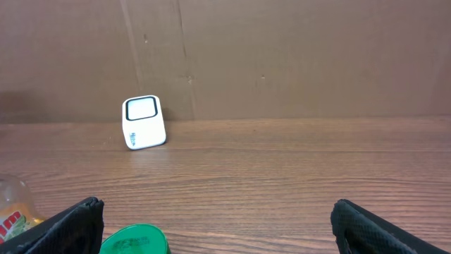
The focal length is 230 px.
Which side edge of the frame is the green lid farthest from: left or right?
right

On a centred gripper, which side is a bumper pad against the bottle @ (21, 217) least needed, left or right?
right

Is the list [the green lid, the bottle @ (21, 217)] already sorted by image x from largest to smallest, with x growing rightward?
yes

